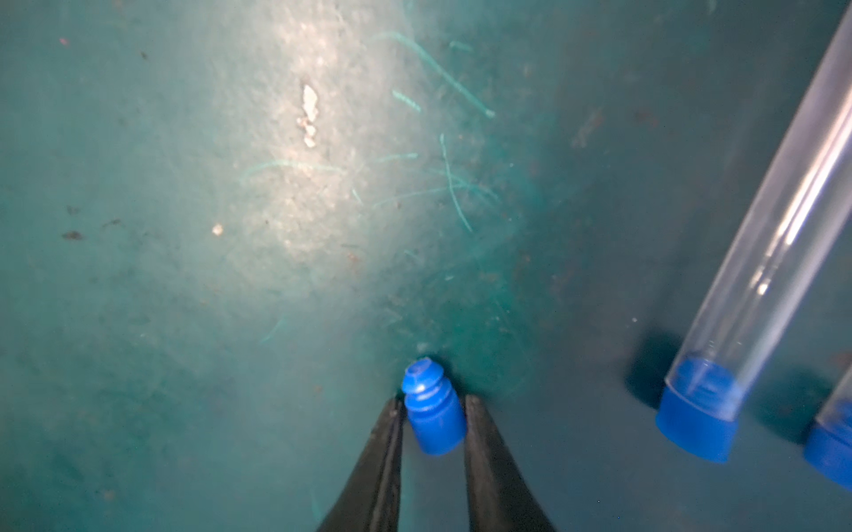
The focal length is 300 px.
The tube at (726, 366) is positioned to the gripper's right.
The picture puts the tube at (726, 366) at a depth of 87 mm.
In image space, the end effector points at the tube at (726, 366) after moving up.
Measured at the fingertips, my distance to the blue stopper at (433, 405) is 14 mm.
